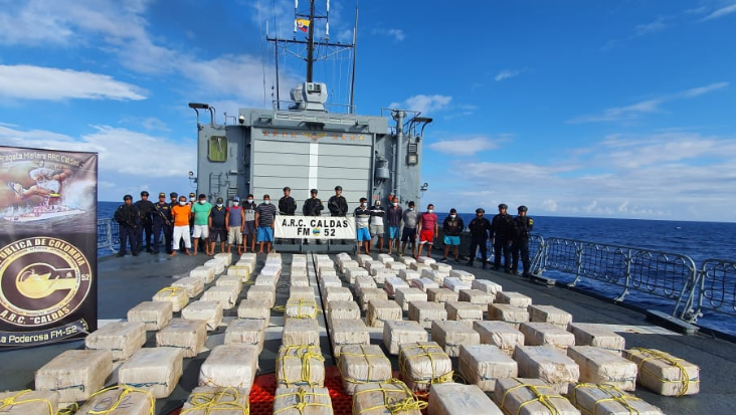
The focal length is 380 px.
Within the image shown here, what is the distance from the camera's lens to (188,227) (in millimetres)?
11281

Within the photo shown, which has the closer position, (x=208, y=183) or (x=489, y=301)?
(x=489, y=301)

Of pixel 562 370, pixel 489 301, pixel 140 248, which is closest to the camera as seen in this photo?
pixel 562 370

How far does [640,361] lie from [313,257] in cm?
804

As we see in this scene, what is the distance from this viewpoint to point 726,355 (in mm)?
5379

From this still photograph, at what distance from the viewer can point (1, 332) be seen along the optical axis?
13.2 ft

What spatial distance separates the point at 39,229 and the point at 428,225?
31.0ft

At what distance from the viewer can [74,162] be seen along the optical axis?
4.44 m

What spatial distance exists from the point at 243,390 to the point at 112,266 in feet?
27.0

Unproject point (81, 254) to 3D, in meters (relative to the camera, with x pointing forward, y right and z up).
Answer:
(4.48, -3.57, -0.59)

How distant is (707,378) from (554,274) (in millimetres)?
19877

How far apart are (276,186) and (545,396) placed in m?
11.5

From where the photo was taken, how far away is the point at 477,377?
365cm

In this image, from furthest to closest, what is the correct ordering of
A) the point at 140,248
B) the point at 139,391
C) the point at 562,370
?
1. the point at 140,248
2. the point at 562,370
3. the point at 139,391

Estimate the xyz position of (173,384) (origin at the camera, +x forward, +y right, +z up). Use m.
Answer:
(3.44, -1.85, -1.68)

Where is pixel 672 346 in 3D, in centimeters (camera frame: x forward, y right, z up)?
(564, 422, -195)

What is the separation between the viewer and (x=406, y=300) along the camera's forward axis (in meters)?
5.91

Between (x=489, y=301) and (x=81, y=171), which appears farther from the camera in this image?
(x=489, y=301)

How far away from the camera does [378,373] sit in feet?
11.3

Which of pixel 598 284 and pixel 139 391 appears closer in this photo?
pixel 139 391

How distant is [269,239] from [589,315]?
832cm

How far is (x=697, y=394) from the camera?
412 centimetres

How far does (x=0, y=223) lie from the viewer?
157 inches
